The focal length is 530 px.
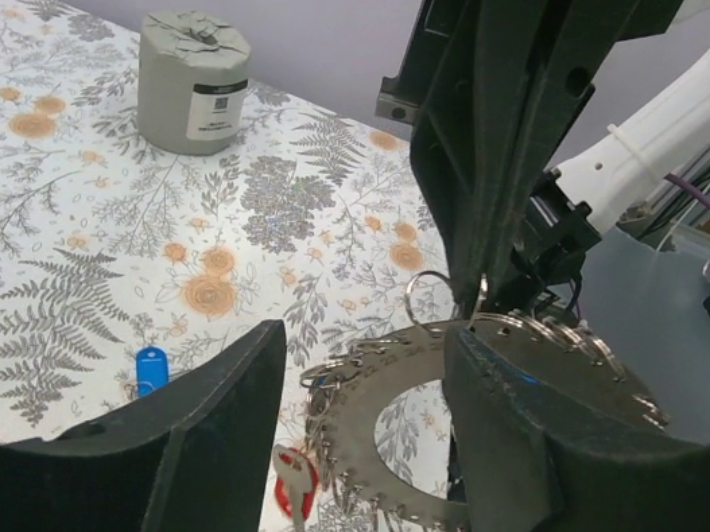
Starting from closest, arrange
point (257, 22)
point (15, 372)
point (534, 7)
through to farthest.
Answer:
point (534, 7), point (15, 372), point (257, 22)

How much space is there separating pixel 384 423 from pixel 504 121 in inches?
12.59

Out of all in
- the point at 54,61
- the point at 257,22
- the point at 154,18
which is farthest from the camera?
the point at 257,22

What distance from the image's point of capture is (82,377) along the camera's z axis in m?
0.383

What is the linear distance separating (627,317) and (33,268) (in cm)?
63.6

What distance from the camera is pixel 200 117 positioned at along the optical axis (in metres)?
0.545

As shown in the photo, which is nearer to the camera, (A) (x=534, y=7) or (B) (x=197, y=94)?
(A) (x=534, y=7)

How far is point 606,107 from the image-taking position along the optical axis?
71.4 centimetres

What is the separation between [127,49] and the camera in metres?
0.674

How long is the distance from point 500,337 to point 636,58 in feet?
2.147

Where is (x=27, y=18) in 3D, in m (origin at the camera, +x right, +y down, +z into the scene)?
(-0.401, -0.304, 0.652)

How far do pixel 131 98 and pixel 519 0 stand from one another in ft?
1.827

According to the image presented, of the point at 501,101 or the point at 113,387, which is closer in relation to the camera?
the point at 501,101

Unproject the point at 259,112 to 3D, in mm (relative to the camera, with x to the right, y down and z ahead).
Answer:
(-122, -196, 677)

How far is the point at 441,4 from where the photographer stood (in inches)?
7.25

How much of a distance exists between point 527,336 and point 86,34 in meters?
0.708

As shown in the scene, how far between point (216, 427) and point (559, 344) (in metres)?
0.124

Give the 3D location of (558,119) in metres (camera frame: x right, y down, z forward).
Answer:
(0.067, -0.048, 0.172)

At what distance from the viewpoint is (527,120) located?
6.77 inches

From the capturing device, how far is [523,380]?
97mm

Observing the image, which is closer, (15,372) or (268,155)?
(15,372)

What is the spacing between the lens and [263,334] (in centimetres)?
12.8

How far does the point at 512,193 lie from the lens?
0.570ft
